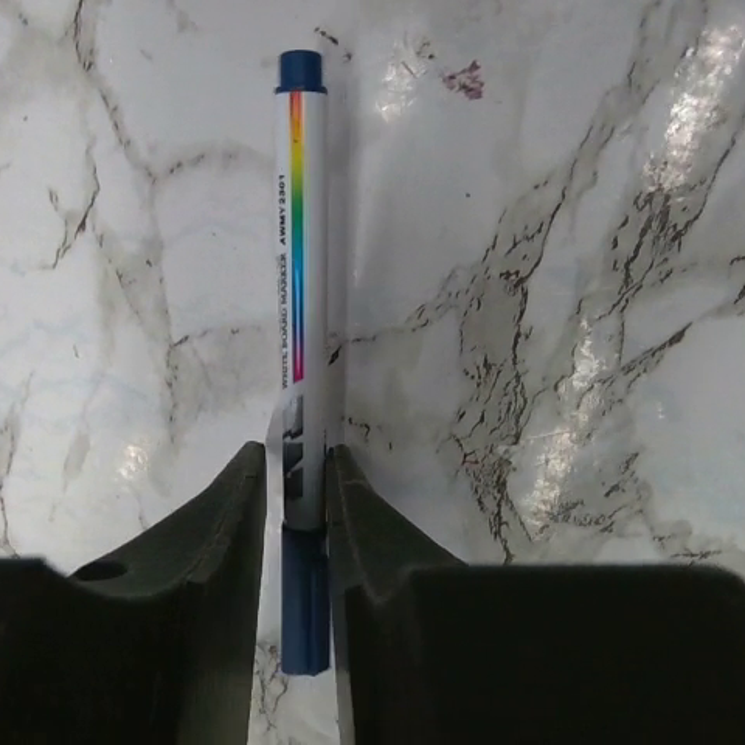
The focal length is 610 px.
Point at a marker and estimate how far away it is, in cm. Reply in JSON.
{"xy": [300, 93], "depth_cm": 12.5}
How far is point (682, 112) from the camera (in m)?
0.12
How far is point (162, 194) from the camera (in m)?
0.15
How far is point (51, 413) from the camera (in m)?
0.17
